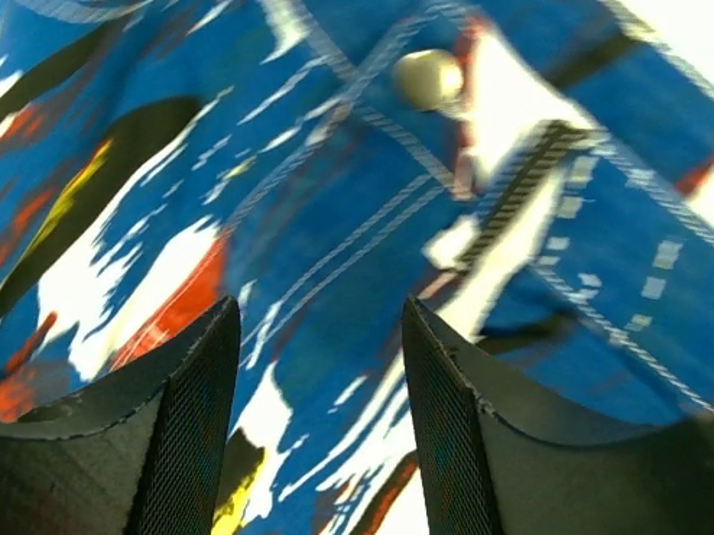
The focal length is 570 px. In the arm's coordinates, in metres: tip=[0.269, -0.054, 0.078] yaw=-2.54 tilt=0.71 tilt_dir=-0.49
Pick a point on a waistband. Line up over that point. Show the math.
Waistband: at (521, 9)
Going straight down, the gripper lands at: (357, 277)
Error right in the image ≈ 0.042 m
Error up in the image ≈ 0.078 m
Image right, in the arm's axes = (cos(yaw), sin(yaw)) = (cos(-2.54), sin(-2.54)) = (-0.824, -0.566)
Image up, in the arm's axes = (-sin(yaw), cos(yaw)) = (0.566, -0.824)
Move = error right * image right + error up * image up = 0.042 * (-0.824, -0.566) + 0.078 * (0.566, -0.824) = (0.010, -0.088) m
Target = tip + move = (0.269, -0.054) + (0.010, -0.088) = (0.279, -0.142) m
Length of the move = sqrt(0.010^2 + (-0.088)^2) = 0.089 m
Lined up before moving (within 0.02 m)? 0.089 >= 0.02, so no
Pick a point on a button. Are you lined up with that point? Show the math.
Button: at (428, 78)
Going straight down, the gripper lands at: (357, 277)
Error right in the image ≈ 0.018 m
Error up in the image ≈ 0.060 m
Image right, in the arm's axes = (cos(yaw), sin(yaw)) = (cos(-2.54), sin(-2.54)) = (-0.824, -0.566)
Image up, in the arm's axes = (-sin(yaw), cos(yaw)) = (0.566, -0.824)
Move = error right * image right + error up * image up = 0.018 * (-0.824, -0.566) + 0.060 * (0.566, -0.824) = (0.019, -0.060) m
Target = tip + move = (0.269, -0.054) + (0.019, -0.060) = (0.288, -0.114) m
Length of the move = sqrt(0.019^2 + (-0.060)^2) = 0.063 m
Lined up (within 0.02 m)? 0.063 >= 0.02, so no
